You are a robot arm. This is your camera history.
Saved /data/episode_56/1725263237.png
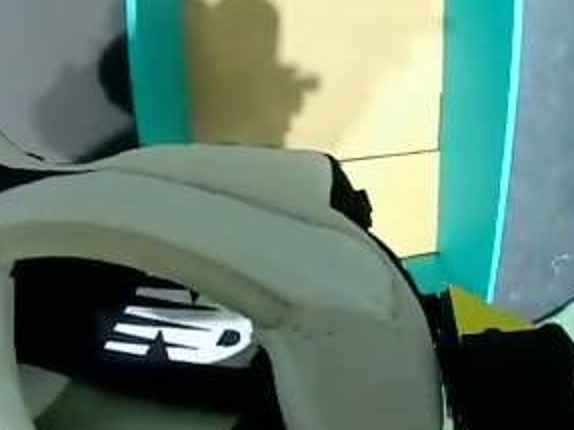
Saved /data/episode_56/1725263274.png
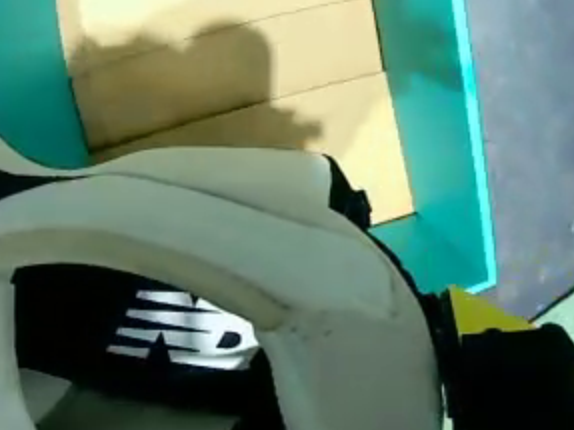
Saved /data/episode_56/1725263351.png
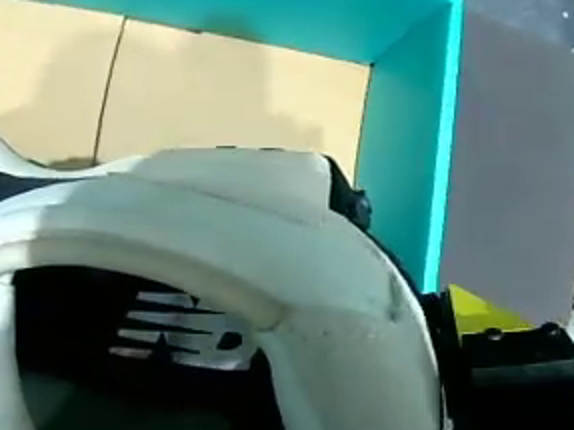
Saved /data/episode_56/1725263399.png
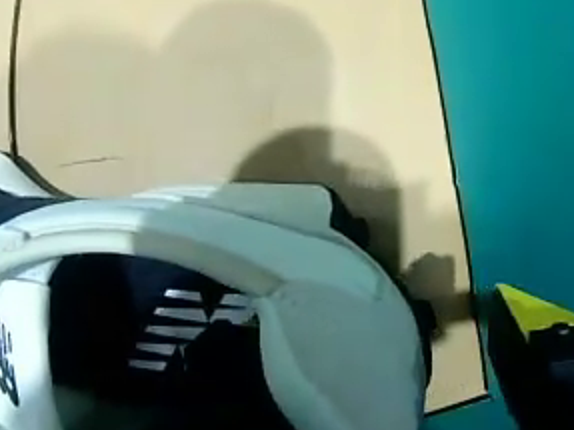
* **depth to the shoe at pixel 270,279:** 8 centimeters
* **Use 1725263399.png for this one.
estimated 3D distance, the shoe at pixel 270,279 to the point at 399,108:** 12 centimeters
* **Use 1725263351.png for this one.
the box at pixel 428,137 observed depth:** 22 centimeters
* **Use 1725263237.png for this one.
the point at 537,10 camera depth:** 104 centimeters
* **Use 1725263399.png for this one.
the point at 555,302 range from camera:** 12 centimeters
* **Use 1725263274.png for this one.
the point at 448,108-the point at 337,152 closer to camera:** The point at 448,108
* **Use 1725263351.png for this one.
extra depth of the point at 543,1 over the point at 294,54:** 84 centimeters
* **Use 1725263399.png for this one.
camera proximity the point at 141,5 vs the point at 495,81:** The point at 495,81
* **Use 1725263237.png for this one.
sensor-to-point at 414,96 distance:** 43 centimeters
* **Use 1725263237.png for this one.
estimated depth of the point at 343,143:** 45 centimeters
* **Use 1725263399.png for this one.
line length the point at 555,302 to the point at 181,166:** 15 centimeters
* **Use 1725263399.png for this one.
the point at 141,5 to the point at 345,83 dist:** 10 centimeters
